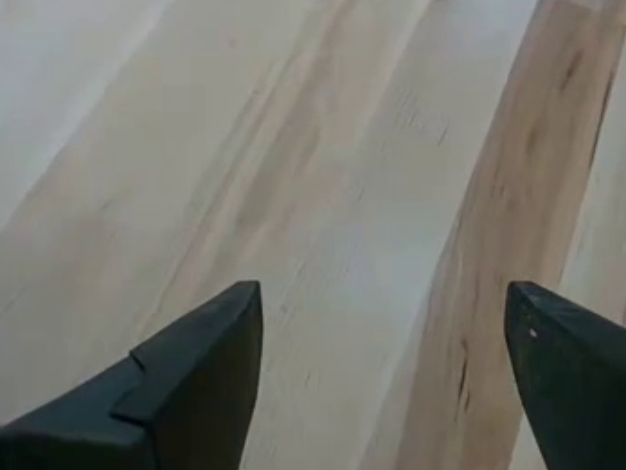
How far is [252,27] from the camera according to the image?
0.229m

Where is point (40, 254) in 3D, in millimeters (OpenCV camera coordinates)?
(-86, 6, 188)

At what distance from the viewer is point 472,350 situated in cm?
19.5

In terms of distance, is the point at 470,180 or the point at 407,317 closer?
the point at 407,317

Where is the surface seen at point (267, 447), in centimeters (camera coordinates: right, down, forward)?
(-1.3, 6.3, 17.7)

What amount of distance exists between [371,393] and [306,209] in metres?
0.065

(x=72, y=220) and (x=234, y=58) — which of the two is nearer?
(x=72, y=220)

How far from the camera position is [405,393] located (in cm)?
18.8

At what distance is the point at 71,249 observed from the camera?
190mm

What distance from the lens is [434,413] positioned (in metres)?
0.187

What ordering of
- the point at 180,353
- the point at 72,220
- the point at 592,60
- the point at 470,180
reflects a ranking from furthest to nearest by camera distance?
the point at 592,60
the point at 470,180
the point at 72,220
the point at 180,353

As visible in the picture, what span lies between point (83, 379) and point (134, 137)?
8.2 cm

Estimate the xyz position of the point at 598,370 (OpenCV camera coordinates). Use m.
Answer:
(0.037, 0.018, 0.074)

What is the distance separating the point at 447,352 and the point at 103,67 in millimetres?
159

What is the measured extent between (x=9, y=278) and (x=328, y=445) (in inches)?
4.37

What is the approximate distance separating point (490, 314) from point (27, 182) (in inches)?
6.37

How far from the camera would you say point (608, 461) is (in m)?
0.073

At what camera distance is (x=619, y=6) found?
0.851ft

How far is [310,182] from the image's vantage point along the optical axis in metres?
0.209

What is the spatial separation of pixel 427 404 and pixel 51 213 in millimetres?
137

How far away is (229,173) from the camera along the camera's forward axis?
206 millimetres

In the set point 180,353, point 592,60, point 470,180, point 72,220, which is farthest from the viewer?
point 592,60
